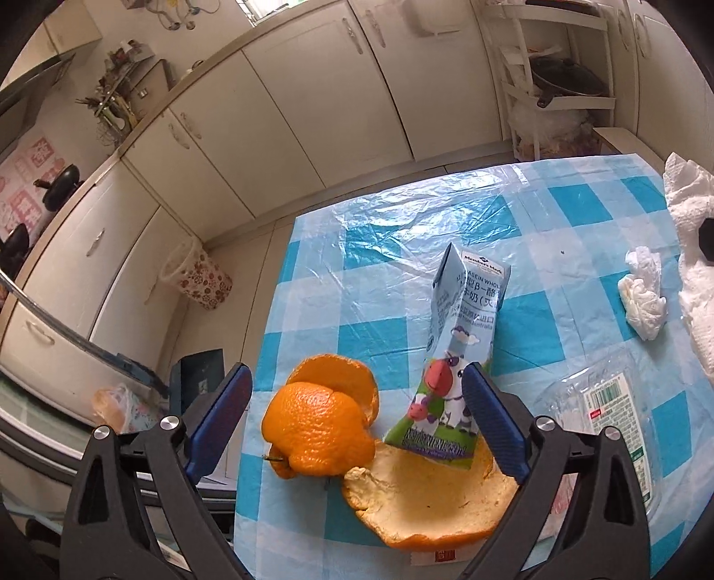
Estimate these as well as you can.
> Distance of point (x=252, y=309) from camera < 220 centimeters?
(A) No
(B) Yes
B
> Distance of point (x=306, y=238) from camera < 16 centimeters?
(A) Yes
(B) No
B
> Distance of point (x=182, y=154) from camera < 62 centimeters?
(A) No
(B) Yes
A
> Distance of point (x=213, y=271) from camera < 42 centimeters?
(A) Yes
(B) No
B
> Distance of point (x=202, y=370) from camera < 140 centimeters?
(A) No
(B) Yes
B
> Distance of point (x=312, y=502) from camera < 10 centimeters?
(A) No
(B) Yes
A
